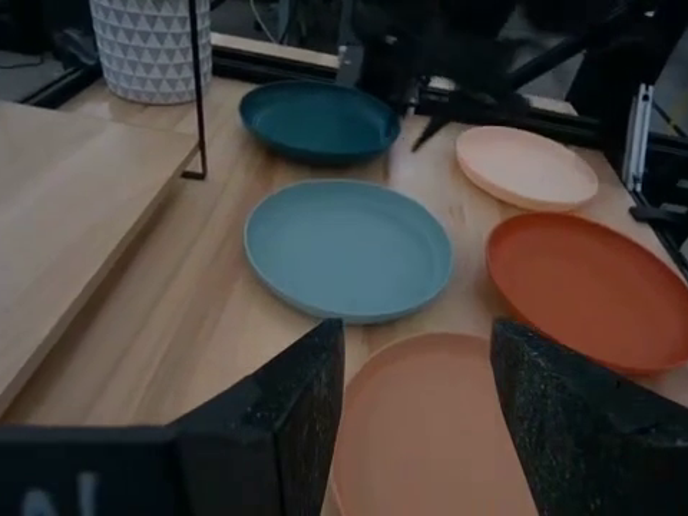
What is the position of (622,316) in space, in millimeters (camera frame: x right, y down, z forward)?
(255, 53, 403)

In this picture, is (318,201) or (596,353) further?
(318,201)

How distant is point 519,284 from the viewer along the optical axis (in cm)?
41.4

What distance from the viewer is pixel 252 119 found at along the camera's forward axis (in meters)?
0.57

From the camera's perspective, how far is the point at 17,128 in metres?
0.43

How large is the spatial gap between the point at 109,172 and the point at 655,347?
1.579 feet

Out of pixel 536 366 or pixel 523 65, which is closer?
pixel 536 366

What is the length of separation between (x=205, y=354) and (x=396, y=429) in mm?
137

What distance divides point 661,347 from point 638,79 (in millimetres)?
444

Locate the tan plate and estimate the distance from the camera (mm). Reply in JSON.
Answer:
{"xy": [423, 430], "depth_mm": 298}

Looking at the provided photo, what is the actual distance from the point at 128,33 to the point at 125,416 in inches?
17.87

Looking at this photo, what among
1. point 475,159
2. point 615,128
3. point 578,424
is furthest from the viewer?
point 615,128

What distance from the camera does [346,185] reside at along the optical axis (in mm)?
485

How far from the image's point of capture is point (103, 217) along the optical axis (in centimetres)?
35.5

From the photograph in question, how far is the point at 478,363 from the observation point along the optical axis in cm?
34.6

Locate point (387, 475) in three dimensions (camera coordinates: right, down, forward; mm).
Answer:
(26, 130, 274)

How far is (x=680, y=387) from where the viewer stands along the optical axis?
353 millimetres

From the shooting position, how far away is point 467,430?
11.89 inches
